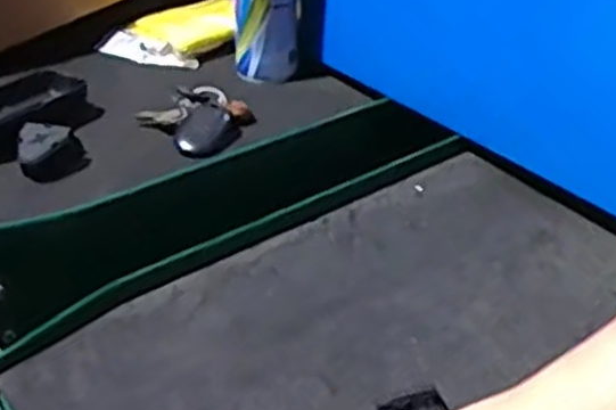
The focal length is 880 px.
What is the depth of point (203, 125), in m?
0.628
